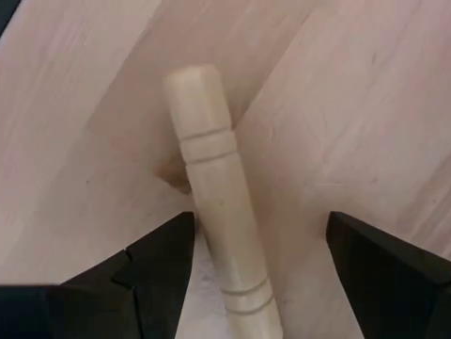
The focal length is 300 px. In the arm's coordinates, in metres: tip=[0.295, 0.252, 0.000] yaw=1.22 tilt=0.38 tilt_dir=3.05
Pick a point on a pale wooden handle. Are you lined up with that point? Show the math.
Pale wooden handle: pixel (215, 199)
Spot straight below the gripper: (259, 222)
Offset right in the image ≈ -0.014 m
Offset up in the image ≈ 0.010 m
Image right, in the arm's axes = (cos(yaw), sin(yaw)) = (cos(1.22), sin(1.22)) = (0.344, 0.939)
Image up, in the arm's axes = (-sin(yaw), cos(yaw)) = (-0.939, 0.344)
Move = offset right * image right + offset up * image up = -0.014 * (0.344, 0.939) + 0.010 * (-0.939, 0.344) = (-0.014, -0.010) m
New position = tip + move = (0.295, 0.252) + (-0.014, -0.010) = (0.281, 0.242) m
Length of the move = sqrt((-0.014)^2 + (-0.010)^2) = 0.017 m
Lined up (within 0.02 m)? 0.017 < 0.02, so yes
